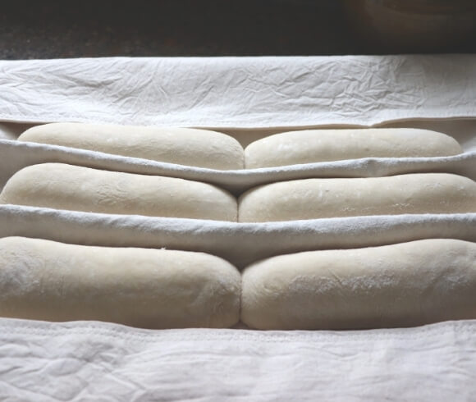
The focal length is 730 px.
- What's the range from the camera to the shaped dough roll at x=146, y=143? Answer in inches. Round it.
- 27 inches
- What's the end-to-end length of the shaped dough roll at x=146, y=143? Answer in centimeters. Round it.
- 20 centimeters
